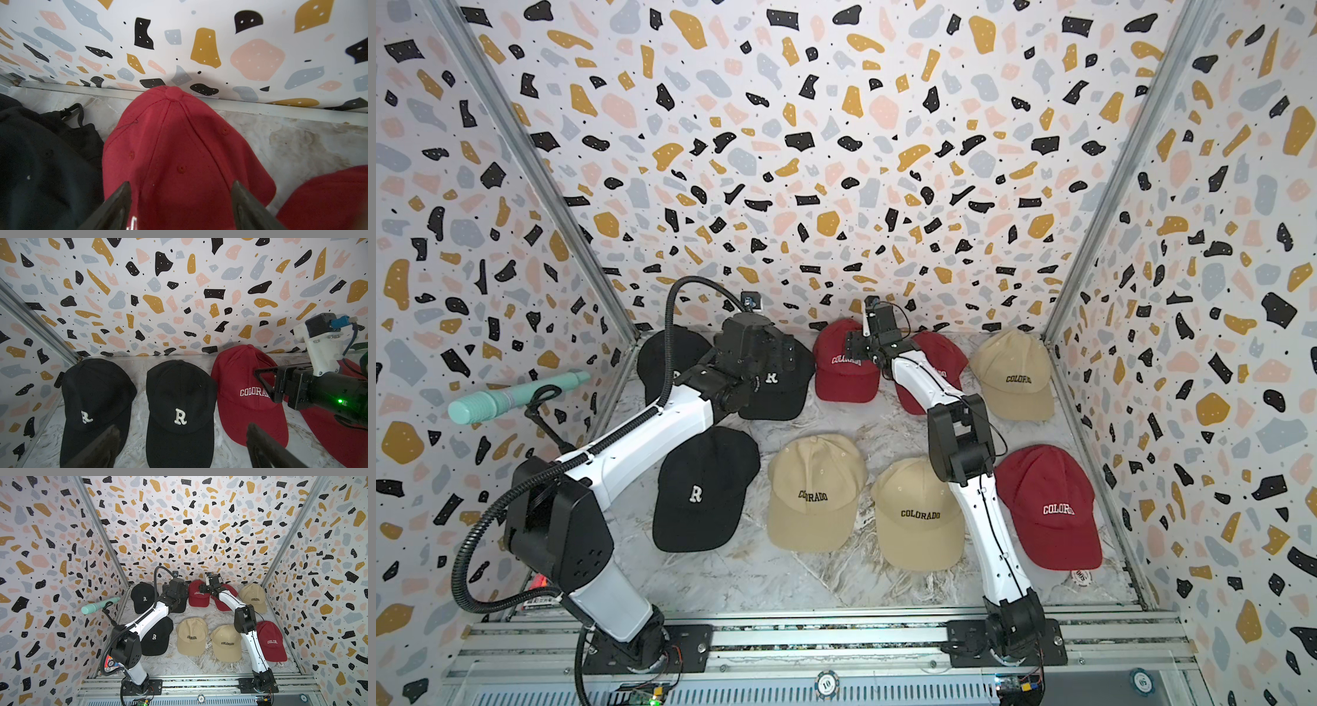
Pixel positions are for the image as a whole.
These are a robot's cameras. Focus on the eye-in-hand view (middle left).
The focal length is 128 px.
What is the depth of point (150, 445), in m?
0.298
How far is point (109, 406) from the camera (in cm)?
32.0
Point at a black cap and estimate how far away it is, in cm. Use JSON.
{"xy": [179, 393], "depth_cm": 28.4}
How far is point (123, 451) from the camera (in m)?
0.304
